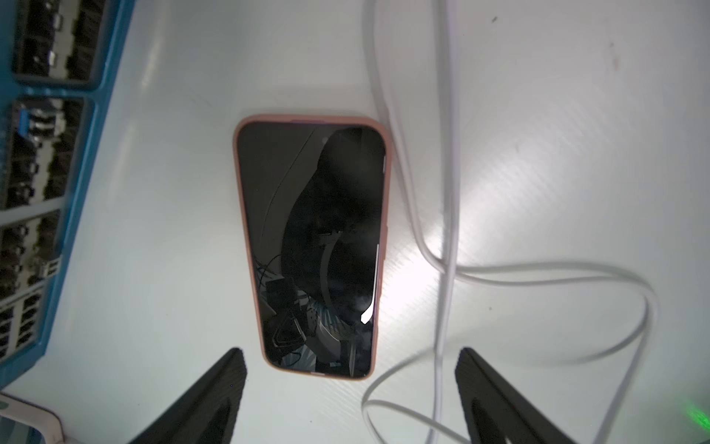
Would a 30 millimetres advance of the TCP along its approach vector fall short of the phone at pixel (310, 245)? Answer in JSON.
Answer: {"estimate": true}
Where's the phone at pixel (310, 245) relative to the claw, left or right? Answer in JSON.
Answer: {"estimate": "left"}
